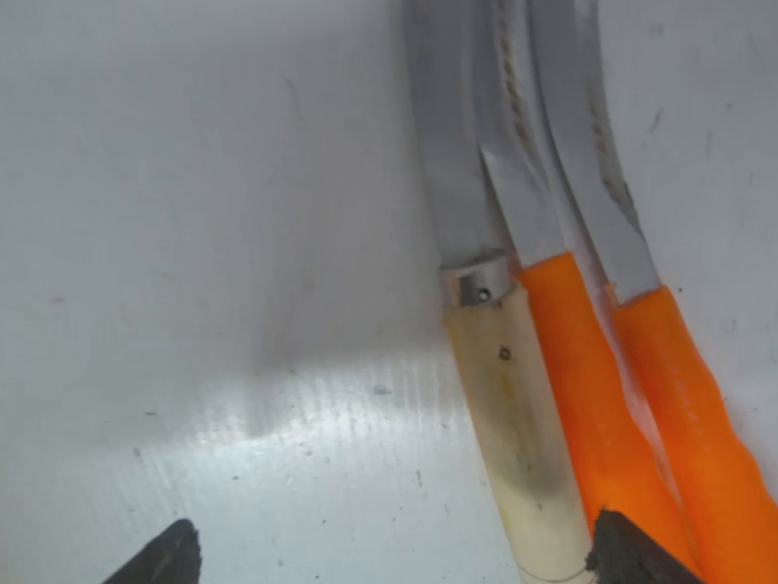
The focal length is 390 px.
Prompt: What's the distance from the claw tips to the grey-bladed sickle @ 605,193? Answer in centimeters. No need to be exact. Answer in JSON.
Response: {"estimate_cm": 10}

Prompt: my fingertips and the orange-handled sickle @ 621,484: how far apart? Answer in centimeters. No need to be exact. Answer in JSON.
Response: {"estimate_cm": 7}

